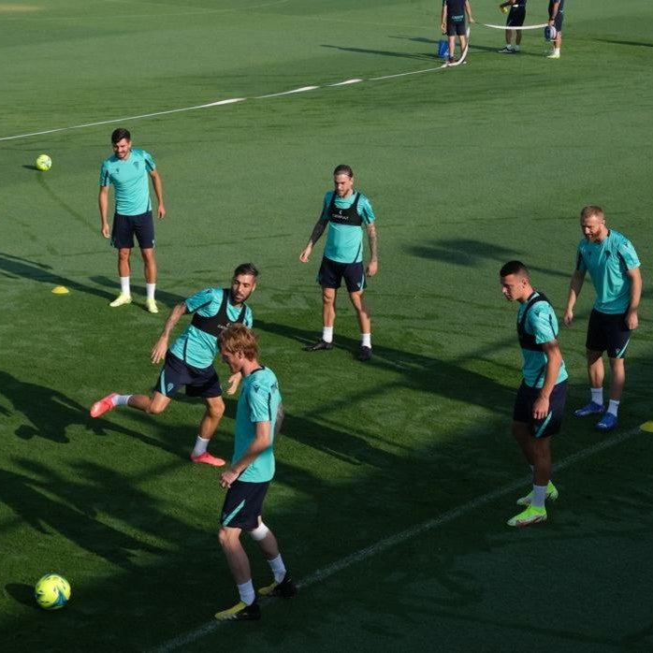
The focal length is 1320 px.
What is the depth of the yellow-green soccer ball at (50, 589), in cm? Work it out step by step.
Opposite edges: (34, 591), (71, 592)
Real size ≈ 26.6 cm
Size in pixels = √((71 − 34)² + (592 − 591)²) = 37 px
Depth = focal length × real size ÷ size in pixels = 1320 × 26.6 ÷ 37 = 949.0 cm
